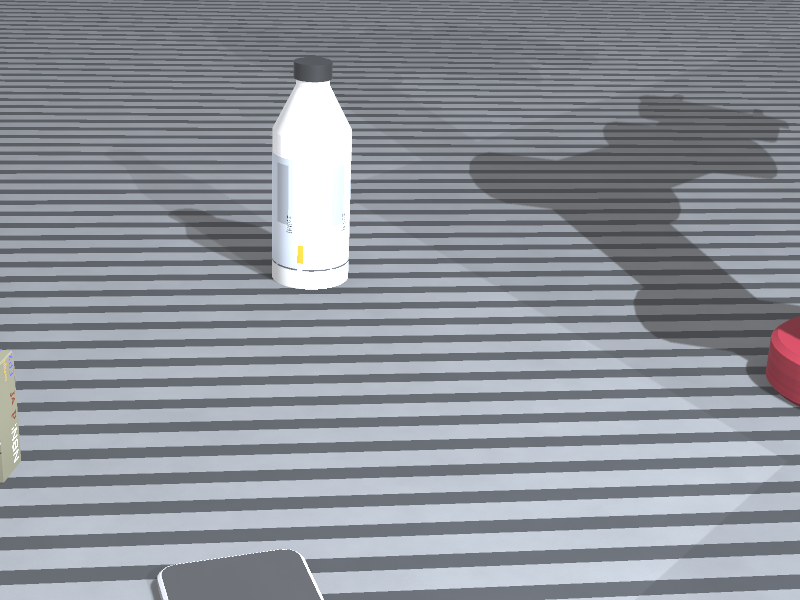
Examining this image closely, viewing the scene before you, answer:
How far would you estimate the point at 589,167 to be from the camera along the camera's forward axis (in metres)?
1.441

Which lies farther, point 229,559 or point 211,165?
point 211,165

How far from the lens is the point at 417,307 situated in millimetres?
1061

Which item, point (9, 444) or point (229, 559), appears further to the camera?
point (9, 444)

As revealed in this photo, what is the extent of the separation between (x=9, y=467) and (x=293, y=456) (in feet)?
0.546

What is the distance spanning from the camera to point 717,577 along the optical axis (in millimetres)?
726

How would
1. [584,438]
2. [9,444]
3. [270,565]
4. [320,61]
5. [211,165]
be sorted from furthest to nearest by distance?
[211,165], [320,61], [584,438], [9,444], [270,565]

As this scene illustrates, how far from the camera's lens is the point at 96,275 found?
1.098m

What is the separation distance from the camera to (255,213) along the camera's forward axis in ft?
4.126

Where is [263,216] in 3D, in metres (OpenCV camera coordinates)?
(-0.125, -0.076, 1.250)

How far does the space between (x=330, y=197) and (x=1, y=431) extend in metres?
0.368

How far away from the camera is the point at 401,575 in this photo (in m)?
0.716

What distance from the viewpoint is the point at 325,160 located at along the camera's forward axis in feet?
3.445

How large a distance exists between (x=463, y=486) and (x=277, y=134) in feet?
1.207

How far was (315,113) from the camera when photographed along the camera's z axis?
104.4 cm

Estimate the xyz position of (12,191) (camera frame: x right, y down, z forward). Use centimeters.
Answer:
(-36.6, -10.2, 129.0)

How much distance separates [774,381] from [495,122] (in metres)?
0.727

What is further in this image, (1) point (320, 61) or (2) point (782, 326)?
(1) point (320, 61)

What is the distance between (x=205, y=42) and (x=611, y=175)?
776mm

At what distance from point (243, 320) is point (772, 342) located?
1.257 ft

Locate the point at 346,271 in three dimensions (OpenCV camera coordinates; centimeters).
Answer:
(-4.3, -2.3, 110.6)

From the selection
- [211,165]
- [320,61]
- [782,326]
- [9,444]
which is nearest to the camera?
[9,444]

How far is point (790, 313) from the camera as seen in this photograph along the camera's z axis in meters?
1.079
